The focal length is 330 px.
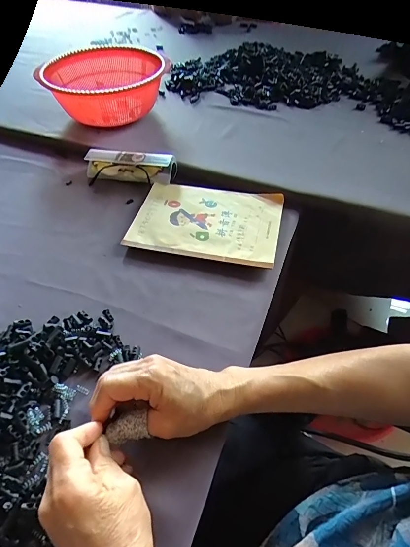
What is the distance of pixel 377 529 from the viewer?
256 mm

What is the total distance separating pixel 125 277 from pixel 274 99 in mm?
562

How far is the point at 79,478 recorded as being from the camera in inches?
8.67

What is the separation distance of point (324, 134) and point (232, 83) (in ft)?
0.937

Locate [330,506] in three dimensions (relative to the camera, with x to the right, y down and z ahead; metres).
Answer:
(0.108, 0.200, 0.285)

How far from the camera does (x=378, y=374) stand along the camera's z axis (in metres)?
0.305

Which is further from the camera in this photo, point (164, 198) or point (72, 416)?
point (164, 198)

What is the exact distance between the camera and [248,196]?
0.522m

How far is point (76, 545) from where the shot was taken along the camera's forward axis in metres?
0.204

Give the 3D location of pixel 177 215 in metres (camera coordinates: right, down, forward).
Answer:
(-0.042, -0.088, 0.500)

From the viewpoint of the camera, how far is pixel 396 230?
0.493 meters

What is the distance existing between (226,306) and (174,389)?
15.2cm

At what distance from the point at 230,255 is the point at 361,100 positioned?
1.778 ft

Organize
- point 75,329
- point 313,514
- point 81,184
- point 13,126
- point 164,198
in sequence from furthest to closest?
1. point 13,126
2. point 81,184
3. point 164,198
4. point 75,329
5. point 313,514

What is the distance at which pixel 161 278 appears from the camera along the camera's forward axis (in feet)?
1.435

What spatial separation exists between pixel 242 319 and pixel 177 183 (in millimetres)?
278

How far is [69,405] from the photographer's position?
332 millimetres

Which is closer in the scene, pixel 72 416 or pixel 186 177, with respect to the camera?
pixel 72 416

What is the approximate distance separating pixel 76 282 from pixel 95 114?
1.280 feet

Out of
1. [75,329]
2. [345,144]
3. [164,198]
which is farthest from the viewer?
[345,144]

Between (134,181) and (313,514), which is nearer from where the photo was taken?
(313,514)

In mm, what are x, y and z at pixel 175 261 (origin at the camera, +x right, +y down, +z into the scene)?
(-40, -16, 450)

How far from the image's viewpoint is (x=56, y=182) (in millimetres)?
581
